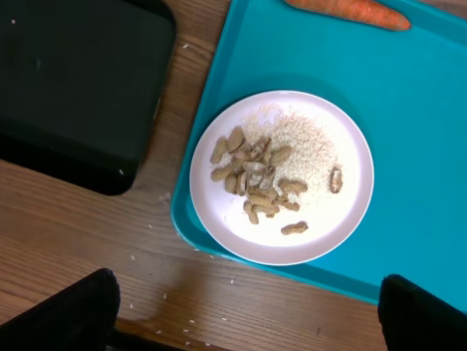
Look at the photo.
Taking the white plate seen at (256, 241) as the fixed target, in which direction, right or left, must the carrot seen at (350, 6) travel within the frame? Left.
In this photo, which way must the white plate seen at (256, 241) travel vertically to reach the carrot seen at (350, 6): up or down? Up.
Can you tell me whether moving the gripper 34 cm forward would leave its fingertips short of the white plate seen at (256, 241)? No.
